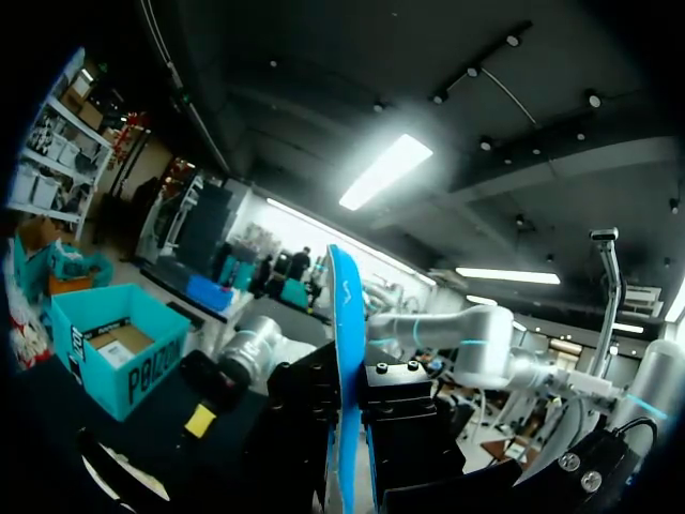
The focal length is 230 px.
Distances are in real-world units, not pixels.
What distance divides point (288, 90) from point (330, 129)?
80.7 cm

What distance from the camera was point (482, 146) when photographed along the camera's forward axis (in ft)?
6.012

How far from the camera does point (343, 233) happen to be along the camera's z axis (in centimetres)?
483.1

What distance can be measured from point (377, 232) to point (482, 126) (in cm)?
329.0

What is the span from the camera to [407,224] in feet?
14.213

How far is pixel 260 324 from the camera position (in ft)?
1.574

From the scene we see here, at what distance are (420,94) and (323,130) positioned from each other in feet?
4.888

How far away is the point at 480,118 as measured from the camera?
158.0 cm

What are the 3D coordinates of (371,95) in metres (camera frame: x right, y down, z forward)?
(0.244, -1.800, 1.939)

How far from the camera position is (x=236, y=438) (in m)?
0.393

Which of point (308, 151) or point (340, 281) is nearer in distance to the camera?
point (340, 281)

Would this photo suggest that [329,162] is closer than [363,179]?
No

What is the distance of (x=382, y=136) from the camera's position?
2.470 meters

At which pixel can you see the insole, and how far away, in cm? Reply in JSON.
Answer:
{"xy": [346, 375], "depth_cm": 8.2}

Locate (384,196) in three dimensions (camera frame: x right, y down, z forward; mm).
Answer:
(593, -1115, 3633)

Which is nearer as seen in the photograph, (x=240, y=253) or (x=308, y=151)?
(x=240, y=253)

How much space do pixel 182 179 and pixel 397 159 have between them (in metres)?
3.641

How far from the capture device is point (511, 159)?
65.42 inches
